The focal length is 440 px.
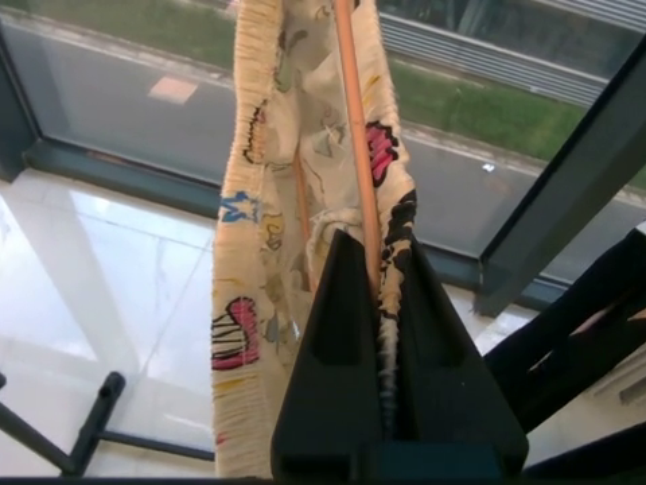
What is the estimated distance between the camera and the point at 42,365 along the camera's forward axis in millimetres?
1063

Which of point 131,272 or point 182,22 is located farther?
point 131,272

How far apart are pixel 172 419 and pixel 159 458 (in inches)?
3.38

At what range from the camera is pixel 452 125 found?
41.56 inches

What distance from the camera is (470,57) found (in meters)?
0.922

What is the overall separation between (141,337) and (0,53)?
2.725ft

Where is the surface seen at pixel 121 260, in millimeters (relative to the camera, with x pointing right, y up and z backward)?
(-579, -52, -1257)

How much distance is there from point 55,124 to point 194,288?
68.1cm

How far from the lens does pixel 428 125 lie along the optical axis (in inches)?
42.14

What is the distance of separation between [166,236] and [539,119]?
3.512 ft

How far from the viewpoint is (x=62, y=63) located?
116.5 cm

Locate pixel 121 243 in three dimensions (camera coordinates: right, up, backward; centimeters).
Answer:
(-59.4, -0.2, -129.1)

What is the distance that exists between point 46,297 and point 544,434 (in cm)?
138.1

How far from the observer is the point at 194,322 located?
1174mm

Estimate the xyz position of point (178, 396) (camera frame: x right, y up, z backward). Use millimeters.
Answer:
(-352, -375, -1058)

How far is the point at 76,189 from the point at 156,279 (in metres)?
0.444

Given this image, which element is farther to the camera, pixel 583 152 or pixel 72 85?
pixel 72 85

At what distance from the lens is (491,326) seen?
1.318 metres

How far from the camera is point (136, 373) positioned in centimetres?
107.6

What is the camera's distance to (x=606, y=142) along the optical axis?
87.5 centimetres
